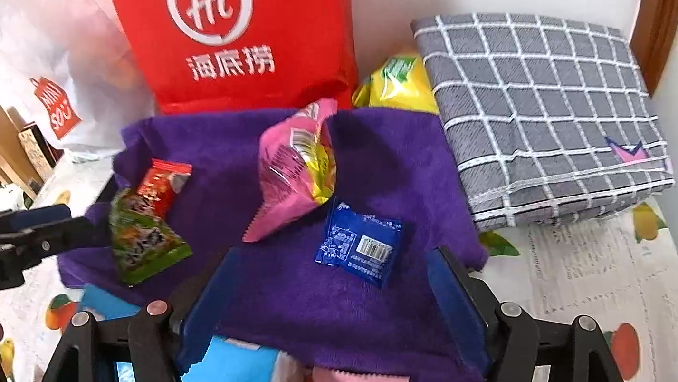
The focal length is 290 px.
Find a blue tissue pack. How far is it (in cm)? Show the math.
Location: (361, 243)
Edge pixels: (325, 232), (396, 256)
Span in the image = √((396 − 325)² + (256 − 232)²) = 75 px
True span ≈ 5.2 cm
Depth = focal length × true span ÷ span in the image = 290 × 5.2 ÷ 75 = 20.1 cm
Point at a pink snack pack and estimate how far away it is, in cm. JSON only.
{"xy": [300, 179], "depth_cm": 19.9}
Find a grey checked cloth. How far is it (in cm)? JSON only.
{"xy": [546, 108], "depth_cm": 23.3}
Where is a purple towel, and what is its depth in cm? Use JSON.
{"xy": [298, 306], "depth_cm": 18.4}
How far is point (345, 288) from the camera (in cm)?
19.0
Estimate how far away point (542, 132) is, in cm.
22.2
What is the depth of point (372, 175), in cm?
25.4
